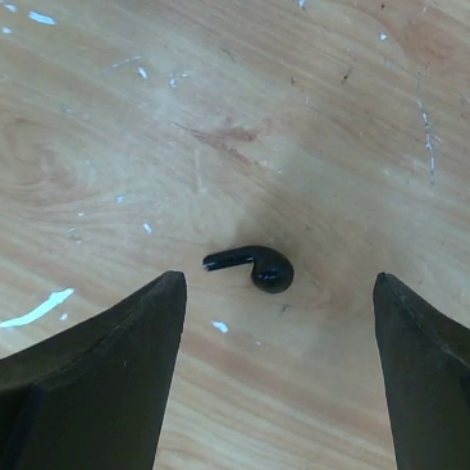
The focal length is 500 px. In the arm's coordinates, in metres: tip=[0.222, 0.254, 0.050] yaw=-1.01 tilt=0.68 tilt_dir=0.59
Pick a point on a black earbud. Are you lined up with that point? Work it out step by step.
Black earbud: at (273, 273)
Where the gripper would land if it went straight down: (283, 262)
Error right in the image ≈ -0.004 m
Error up in the image ≈ -0.004 m
Image right, in the arm's axes = (cos(yaw), sin(yaw)) = (cos(-1.01), sin(-1.01)) = (0.532, -0.847)
Image up, in the arm's axes = (-sin(yaw), cos(yaw)) = (0.847, 0.532)
Move = error right × image right + error up × image up = -0.004 × (0.532, -0.847) + (-0.004) × (0.847, 0.532) = (-0.006, 0.001) m
Target = tip + move = (0.222, 0.254) + (-0.006, 0.001) = (0.216, 0.255) m
Length of the move = √((-0.006)² + 0.001²) = 0.006 m
Lined up (within 0.02 m)? 0.006 < 0.02, so yes
